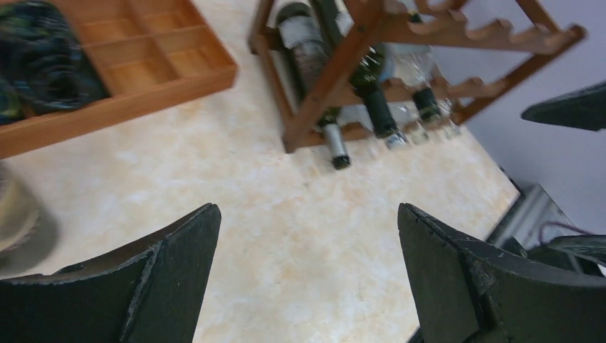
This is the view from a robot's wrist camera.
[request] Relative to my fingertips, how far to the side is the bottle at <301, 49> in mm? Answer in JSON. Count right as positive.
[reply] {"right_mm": -11}
